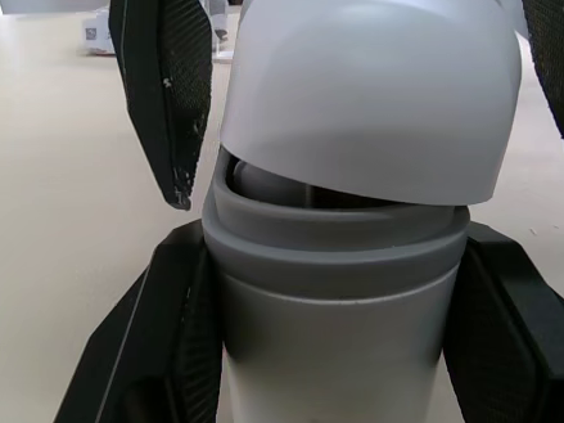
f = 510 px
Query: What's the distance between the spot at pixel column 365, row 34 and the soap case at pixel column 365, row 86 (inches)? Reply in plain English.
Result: Straight line: 0.3 inches.
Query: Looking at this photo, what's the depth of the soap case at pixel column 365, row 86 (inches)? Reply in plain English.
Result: Roughly 2.4 inches from the viewpoint.
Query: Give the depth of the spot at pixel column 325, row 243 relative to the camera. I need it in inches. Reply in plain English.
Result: 2.6 inches from the camera.
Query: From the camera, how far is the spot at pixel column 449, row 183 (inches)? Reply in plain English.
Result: Approximately 2.6 inches.
